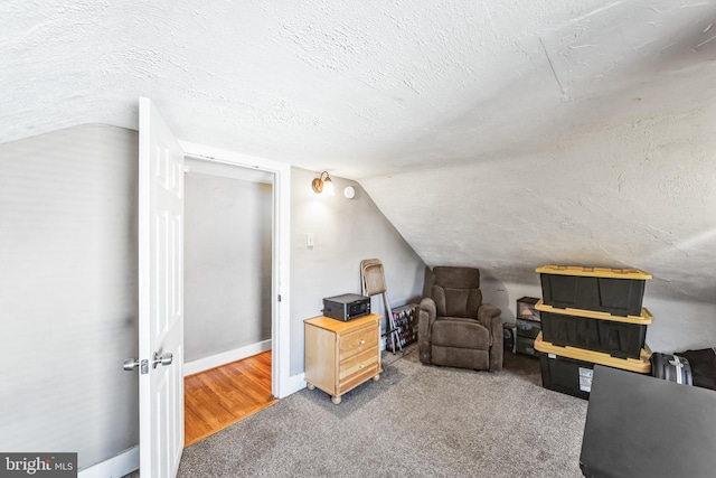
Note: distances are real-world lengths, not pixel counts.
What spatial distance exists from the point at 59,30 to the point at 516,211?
283cm

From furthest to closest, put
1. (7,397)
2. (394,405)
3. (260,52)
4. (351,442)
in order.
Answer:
1. (394,405)
2. (351,442)
3. (7,397)
4. (260,52)

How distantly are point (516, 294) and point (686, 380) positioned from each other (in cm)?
169

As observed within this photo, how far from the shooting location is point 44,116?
1279 mm

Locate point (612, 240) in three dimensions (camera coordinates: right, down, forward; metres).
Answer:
(2.09, 0.01, 2.43)

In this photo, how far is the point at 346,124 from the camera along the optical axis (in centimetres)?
163

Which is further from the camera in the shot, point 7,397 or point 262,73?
point 7,397

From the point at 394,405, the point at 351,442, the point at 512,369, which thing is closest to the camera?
the point at 351,442

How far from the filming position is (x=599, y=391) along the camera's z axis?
3.23ft

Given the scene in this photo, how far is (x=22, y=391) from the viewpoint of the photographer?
4.71 ft

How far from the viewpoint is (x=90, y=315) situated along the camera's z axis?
1.62 m

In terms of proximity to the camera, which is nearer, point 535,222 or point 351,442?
point 351,442

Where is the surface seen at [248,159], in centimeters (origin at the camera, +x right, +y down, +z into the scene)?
(-84, -61, 228)

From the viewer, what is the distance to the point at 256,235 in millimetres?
3549

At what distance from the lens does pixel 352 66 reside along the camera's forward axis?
1060 mm

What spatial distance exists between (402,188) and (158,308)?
2298mm

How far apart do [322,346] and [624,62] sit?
8.17ft

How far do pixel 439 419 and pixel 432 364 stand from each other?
0.95 m

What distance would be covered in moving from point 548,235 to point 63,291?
348 cm

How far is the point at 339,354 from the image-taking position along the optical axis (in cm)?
246

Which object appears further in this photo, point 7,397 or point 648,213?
point 648,213

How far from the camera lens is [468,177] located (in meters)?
2.47

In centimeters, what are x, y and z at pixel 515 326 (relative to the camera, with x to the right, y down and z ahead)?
(199, 111, 375)
